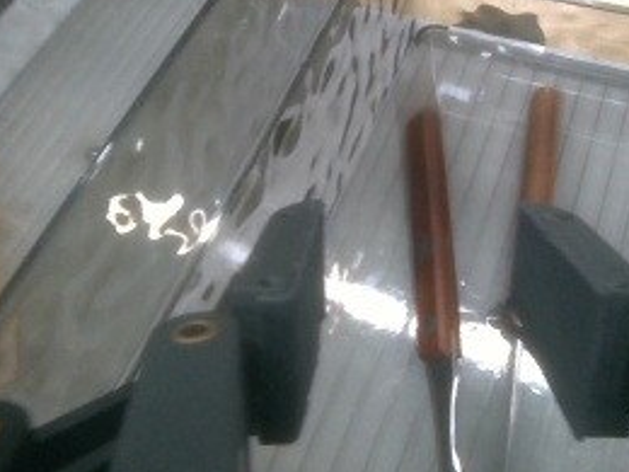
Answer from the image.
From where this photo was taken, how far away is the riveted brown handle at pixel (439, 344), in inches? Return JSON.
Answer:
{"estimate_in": 7.2}
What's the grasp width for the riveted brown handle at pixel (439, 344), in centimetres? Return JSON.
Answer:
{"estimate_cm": 1.5}
